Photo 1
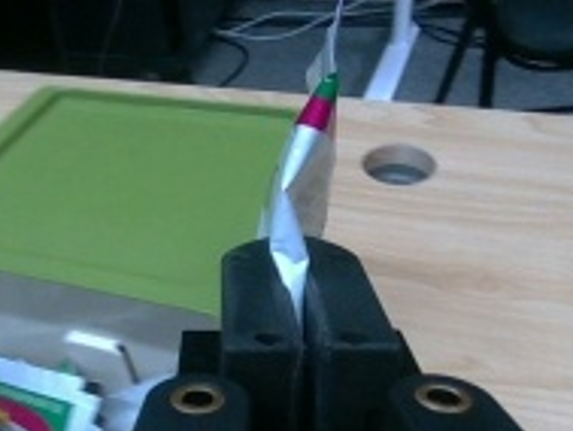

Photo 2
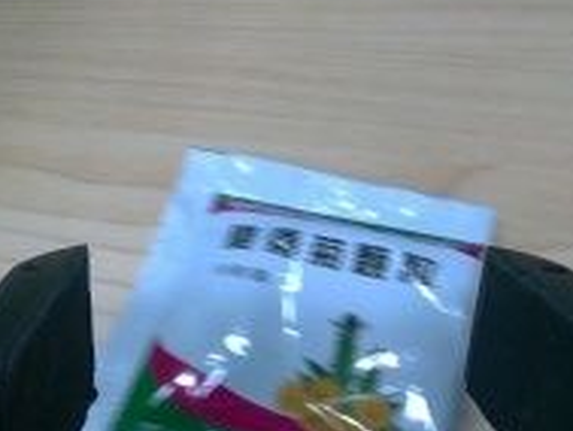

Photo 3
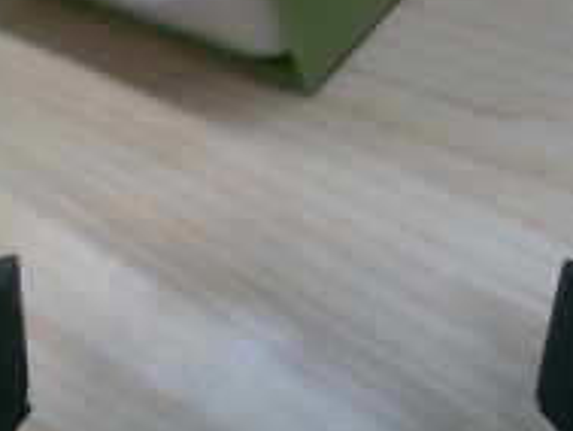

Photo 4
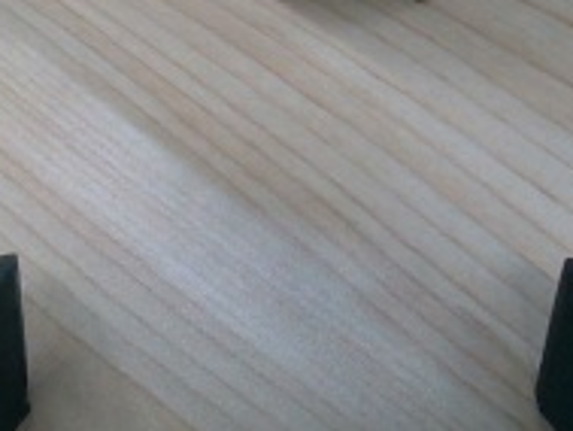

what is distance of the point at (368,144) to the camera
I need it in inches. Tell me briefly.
That's 5.0 inches.

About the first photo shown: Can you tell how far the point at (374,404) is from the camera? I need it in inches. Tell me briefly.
That's 3.1 inches.

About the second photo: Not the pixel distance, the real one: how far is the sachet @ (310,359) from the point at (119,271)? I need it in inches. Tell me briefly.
My estimate is 2.1 inches.

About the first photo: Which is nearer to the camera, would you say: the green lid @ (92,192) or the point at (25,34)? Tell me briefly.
The green lid @ (92,192) is closer to the camera.

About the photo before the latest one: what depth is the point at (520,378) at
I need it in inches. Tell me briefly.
4.7 inches from the camera.

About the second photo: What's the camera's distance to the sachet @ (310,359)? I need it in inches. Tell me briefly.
That's 4.8 inches.

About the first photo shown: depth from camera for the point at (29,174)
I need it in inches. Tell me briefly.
It's 10.1 inches away.

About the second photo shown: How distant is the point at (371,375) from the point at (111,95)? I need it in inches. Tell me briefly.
Estimated: 4.5 inches.

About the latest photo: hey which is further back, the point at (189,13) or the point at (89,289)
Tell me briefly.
It's the point at (189,13).

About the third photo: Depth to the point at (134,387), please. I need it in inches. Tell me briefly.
Around 4.7 inches.

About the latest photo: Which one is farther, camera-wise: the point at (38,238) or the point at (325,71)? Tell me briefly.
The point at (325,71) sits farther back.

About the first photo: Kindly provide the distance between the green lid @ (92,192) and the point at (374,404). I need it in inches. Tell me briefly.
~7.4 inches

